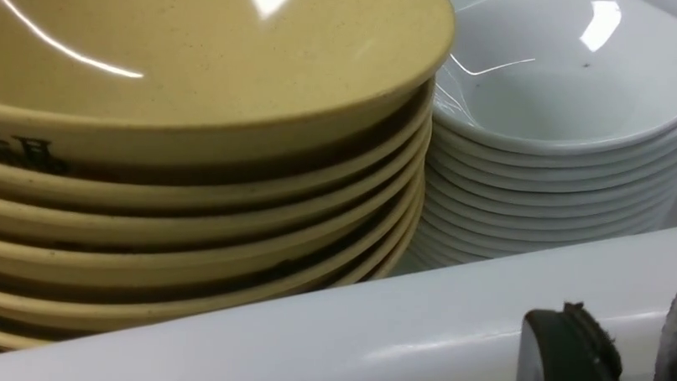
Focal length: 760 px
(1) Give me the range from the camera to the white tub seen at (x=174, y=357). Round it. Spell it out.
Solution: sixteen centimetres
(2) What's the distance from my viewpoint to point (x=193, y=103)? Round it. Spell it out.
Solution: thirty-five centimetres
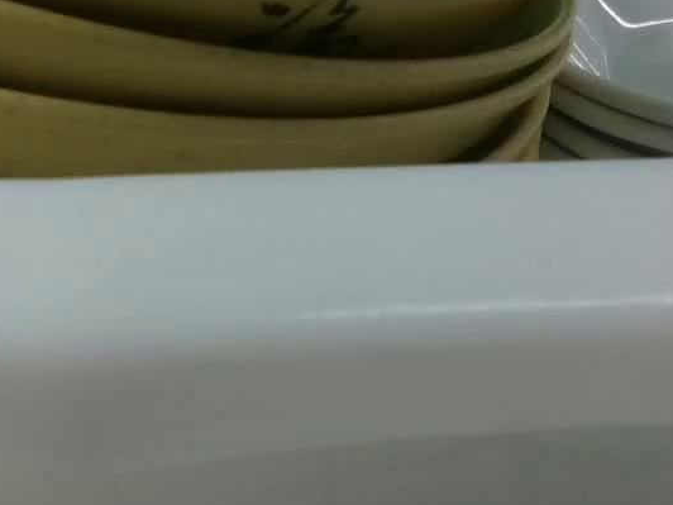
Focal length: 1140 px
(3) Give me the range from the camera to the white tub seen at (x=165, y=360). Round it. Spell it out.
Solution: ten centimetres
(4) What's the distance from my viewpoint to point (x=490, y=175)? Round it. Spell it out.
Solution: thirteen centimetres
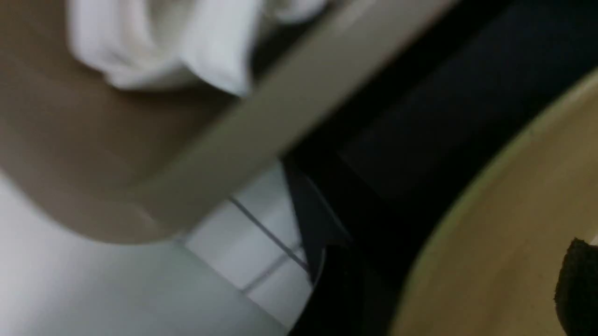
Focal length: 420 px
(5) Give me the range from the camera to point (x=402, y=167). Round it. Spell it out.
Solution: seventeen centimetres
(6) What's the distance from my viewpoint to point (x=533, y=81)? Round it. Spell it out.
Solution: fifteen centimetres
